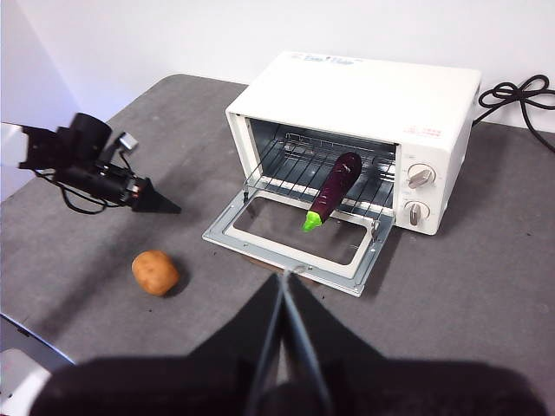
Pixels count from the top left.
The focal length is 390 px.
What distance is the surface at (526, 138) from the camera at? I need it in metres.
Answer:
0.794m
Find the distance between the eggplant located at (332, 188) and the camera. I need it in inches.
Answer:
24.2in
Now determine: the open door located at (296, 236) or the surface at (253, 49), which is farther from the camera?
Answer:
the surface at (253, 49)
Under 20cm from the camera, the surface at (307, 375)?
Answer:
yes
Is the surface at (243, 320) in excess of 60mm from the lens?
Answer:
yes
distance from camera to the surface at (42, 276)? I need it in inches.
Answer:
28.3in
